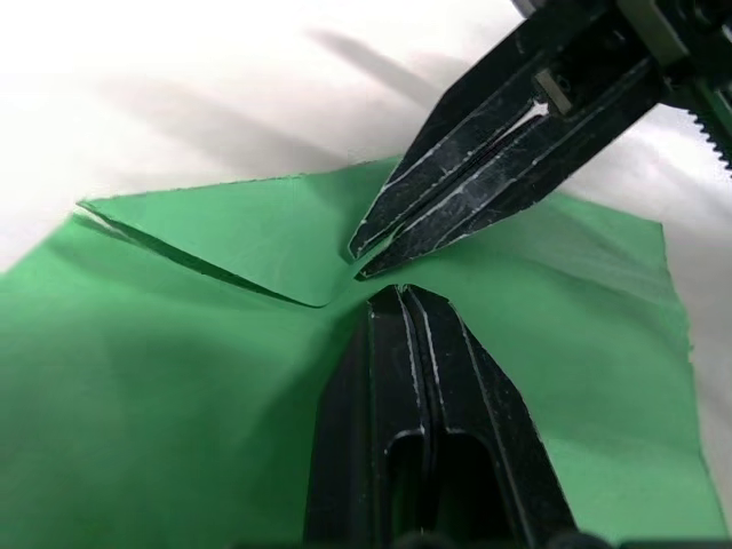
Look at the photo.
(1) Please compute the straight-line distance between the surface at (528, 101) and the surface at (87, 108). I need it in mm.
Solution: Straight line: 115 mm.
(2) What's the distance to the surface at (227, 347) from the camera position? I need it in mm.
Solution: I'd estimate 86 mm.
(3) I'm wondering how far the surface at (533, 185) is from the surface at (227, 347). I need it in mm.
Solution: That's roughly 69 mm.
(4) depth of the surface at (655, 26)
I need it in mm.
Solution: Around 84 mm.
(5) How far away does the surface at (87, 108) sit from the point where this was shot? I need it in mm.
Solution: Estimated at 122 mm.
